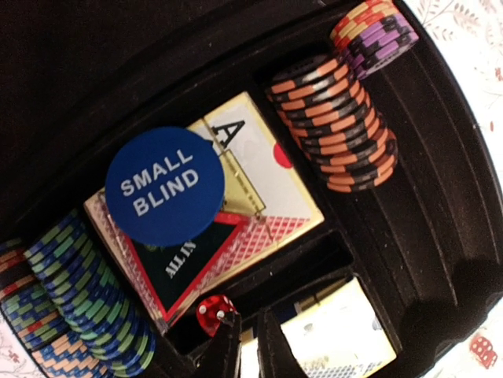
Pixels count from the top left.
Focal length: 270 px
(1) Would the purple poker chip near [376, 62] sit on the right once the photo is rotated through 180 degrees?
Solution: no
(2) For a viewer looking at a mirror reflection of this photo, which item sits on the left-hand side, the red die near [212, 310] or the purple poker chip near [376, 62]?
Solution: the purple poker chip
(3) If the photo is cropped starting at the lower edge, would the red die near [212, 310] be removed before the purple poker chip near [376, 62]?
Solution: yes
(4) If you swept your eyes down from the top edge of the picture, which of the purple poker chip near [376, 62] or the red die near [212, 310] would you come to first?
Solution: the purple poker chip
